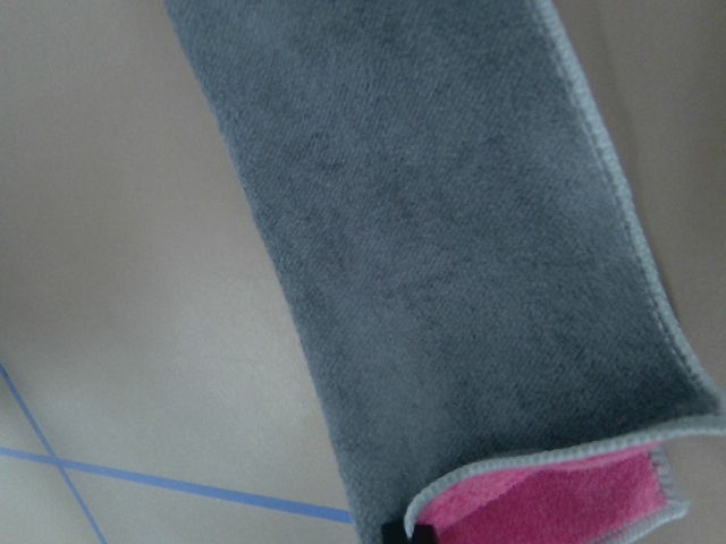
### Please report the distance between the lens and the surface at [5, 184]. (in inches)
~12.3 inches.

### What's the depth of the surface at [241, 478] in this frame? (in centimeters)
~33.3 centimeters.

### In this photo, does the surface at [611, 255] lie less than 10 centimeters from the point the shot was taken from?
No.

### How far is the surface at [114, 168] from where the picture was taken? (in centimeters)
~26.3 centimeters.

